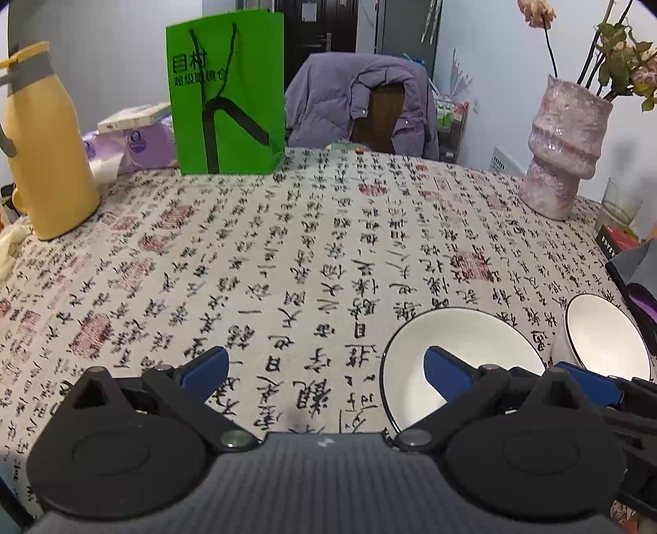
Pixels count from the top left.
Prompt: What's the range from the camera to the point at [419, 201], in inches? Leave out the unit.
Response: 17.2

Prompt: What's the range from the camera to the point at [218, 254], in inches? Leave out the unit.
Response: 13.1

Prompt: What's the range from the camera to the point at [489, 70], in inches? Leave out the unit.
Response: 50.1

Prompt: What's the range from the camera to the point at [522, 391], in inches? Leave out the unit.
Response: 3.2

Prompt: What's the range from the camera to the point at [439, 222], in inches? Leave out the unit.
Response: 15.7

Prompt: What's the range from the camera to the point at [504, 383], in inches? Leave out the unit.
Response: 3.2

